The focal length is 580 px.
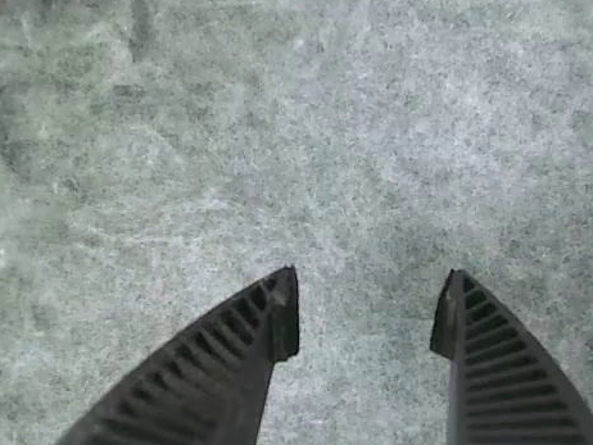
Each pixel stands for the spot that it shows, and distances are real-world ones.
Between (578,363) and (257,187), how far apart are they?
0.335 feet

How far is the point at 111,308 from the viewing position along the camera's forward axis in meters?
0.17

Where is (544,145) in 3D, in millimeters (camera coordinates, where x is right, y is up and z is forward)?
(72, 22, 162)

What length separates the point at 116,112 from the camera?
0.596 feet

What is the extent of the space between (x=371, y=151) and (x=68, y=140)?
0.09 metres

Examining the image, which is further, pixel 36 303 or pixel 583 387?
pixel 36 303

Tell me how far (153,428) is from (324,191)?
95 millimetres

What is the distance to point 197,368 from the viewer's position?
0.10m

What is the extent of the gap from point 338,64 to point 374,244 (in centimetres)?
5.6

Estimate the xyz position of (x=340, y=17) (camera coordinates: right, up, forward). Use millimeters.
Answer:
(14, 63, 176)

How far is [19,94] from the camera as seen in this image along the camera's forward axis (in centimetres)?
18.6

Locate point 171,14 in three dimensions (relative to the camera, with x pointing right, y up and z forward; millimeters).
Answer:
(-39, 65, 183)

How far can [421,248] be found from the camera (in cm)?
16.4

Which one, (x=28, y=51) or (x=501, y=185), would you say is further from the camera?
(x=28, y=51)

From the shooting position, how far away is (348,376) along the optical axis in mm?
162

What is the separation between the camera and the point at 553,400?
9.0 centimetres

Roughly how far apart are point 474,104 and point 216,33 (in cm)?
8.2

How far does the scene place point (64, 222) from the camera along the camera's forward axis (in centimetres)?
17.9

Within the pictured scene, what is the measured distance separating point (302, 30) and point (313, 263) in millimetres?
72

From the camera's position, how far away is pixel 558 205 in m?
0.16

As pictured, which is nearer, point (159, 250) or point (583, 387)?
point (583, 387)
